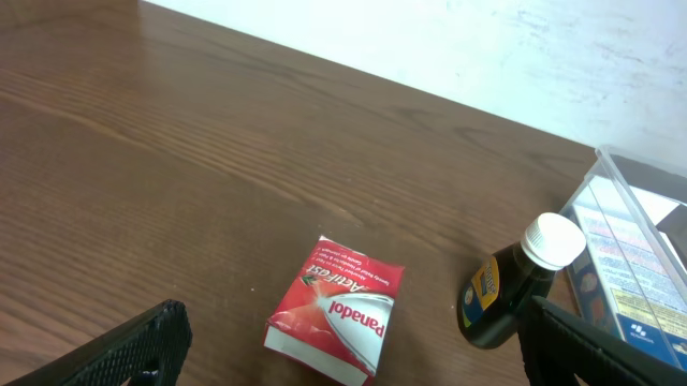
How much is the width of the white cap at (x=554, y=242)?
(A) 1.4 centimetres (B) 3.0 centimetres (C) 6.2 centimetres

B

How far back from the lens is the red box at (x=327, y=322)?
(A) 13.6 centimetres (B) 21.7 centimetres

B

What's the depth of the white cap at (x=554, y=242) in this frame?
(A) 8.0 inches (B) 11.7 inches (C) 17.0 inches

A

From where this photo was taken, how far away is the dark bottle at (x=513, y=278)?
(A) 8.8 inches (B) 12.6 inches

A

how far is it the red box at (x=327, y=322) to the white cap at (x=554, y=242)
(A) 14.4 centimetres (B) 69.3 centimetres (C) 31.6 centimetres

A

